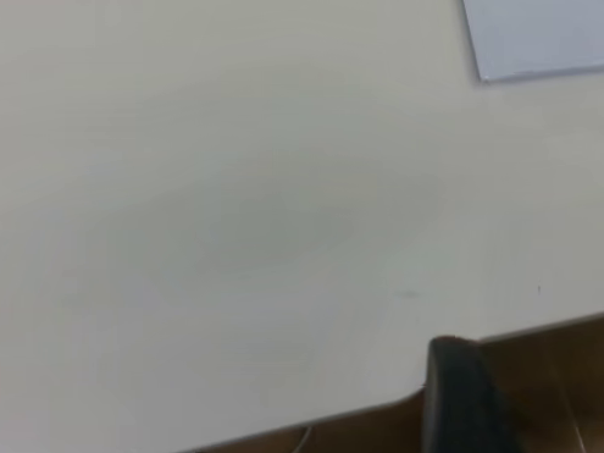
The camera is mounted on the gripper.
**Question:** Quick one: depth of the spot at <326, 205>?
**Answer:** Somewhere near 0.496 m.

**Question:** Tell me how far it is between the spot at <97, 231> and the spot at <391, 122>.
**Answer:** It comes to 0.212 m.

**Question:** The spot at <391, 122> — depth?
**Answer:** Approximately 0.517 m.

